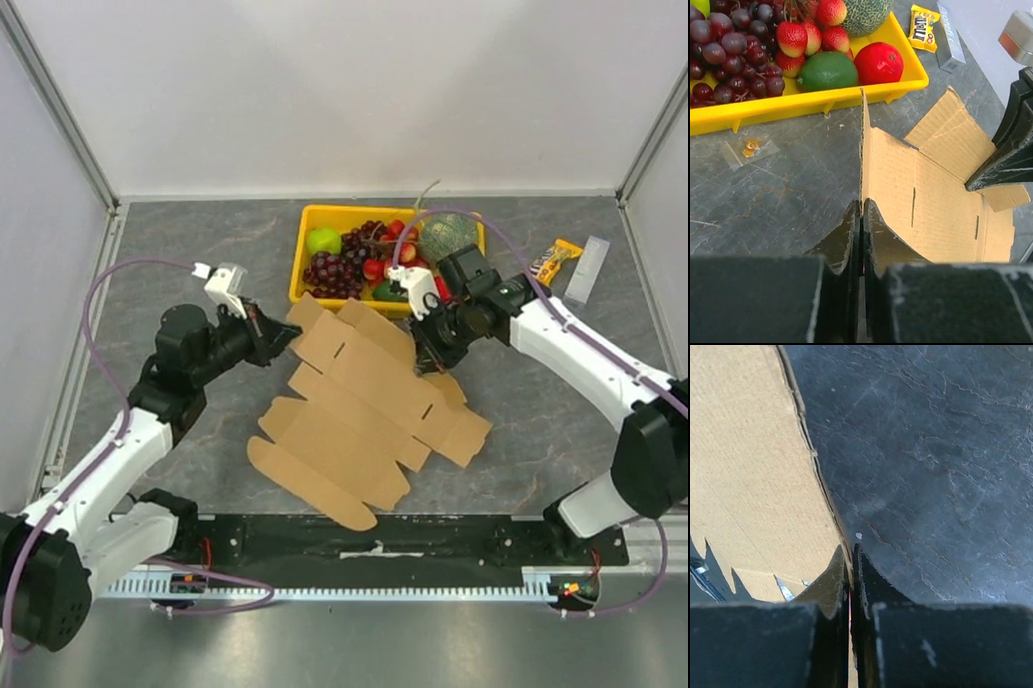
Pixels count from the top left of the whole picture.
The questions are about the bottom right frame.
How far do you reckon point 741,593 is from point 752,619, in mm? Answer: 348mm
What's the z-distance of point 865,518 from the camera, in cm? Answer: 27.1cm
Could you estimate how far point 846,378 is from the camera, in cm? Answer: 23.5cm
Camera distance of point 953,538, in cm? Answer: 25.6cm
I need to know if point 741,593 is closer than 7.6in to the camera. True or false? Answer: false
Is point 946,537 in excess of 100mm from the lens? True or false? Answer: true
